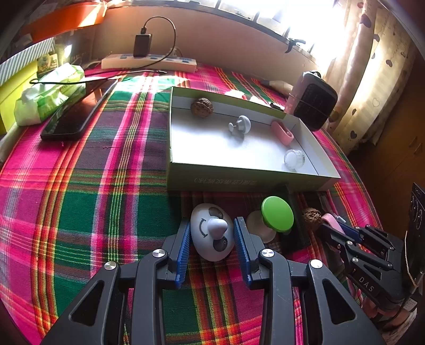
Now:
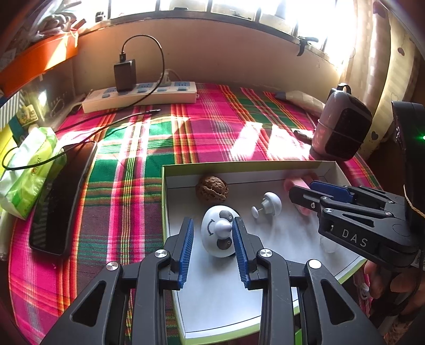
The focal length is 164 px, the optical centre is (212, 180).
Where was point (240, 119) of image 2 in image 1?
[227, 87]
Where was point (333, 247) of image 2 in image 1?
[295, 163]
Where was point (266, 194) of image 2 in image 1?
[240, 116]
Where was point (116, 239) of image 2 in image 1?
[126, 128]
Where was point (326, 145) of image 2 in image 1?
[295, 111]
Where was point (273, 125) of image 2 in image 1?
[253, 96]
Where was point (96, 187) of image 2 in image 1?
[114, 102]
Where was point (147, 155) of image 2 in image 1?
[156, 91]
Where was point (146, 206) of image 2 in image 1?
[153, 113]
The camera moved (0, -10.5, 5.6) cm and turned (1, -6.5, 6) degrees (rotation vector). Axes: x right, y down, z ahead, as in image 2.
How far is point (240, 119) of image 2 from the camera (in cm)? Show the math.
Same point in image 1: (227, 87)
Lens distortion: too large to triangulate
Depth ≈ 28.8 cm
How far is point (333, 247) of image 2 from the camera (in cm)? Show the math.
Same point in image 1: (295, 163)
Lens distortion: too large to triangulate
Depth ≈ 13.1 cm
